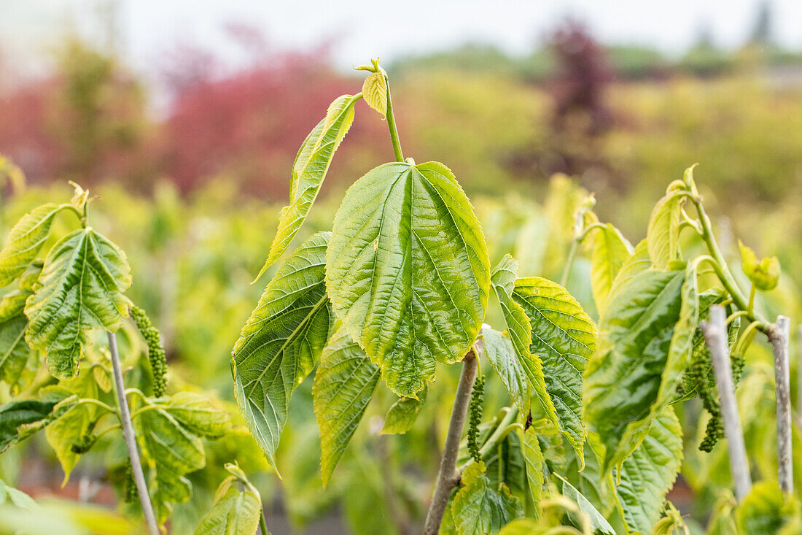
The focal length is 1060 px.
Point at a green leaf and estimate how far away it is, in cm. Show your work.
Position in the image: (282, 341)
Edge pixels: (254, 436), (316, 233)
Size in the image = sqrt((316 - 254)^2 + (436 - 233)^2) = 212 px
True size: about 13.5 cm
Depth = focal length * true size / size in the image = 1060 * 13.5 / 212 = 67.5 cm
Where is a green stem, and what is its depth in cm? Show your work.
Position in the image: (724, 266)
Edge pixels: (689, 194), (764, 333)
Size in the image = sqrt((764 - 689)^2 + (333 - 194)^2) = 158 px
True size: about 9.1 cm
Depth = focal length * true size / size in the image = 1060 * 9.1 / 158 = 61.1 cm
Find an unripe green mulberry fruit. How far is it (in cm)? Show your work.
Position in the image: (152, 349)
Edge pixels: (135, 304), (163, 394)
Size in the image = sqrt((163 - 135)^2 + (394 - 304)^2) = 94 px
True size: about 6.8 cm
Depth = focal length * true size / size in the image = 1060 * 6.8 / 94 = 76.7 cm
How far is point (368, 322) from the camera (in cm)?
62.1
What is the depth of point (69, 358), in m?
0.697
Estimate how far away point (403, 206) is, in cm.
64.1
